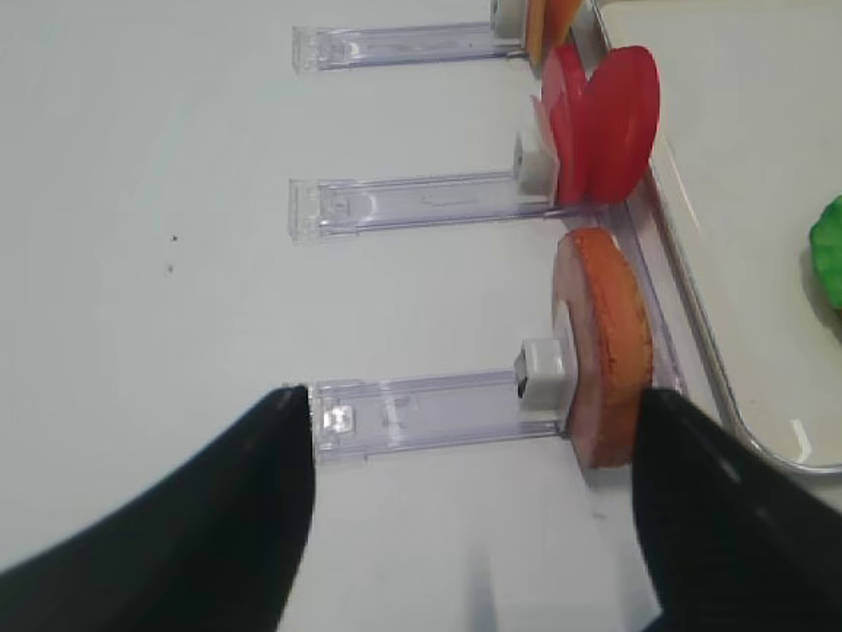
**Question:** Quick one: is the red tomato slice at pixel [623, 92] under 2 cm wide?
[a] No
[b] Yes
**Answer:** [a]

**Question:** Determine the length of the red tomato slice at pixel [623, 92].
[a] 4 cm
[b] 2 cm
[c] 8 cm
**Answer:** [c]

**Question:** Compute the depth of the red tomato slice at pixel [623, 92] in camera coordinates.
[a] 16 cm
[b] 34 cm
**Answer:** [b]

